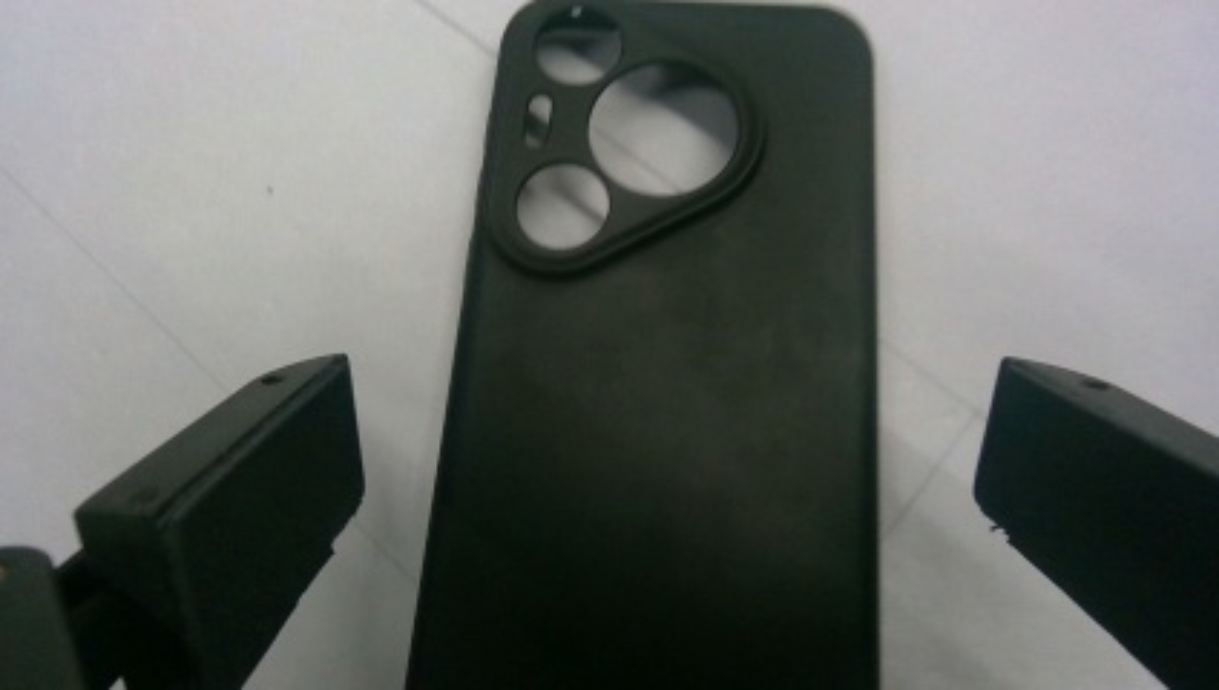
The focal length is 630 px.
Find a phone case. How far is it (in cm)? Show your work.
Position in the image: (662, 432)
Edge pixels: (458, 345), (875, 345)
Span in pixels = 875 - 458 = 417 px
True span: about 7.8 cm
Distance from the camera = focal length * true span / span in pixels = 630 * 7.8 / 417 = 11.8 cm
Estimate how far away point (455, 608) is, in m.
0.11
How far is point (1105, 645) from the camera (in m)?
0.11
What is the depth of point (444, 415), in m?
0.12
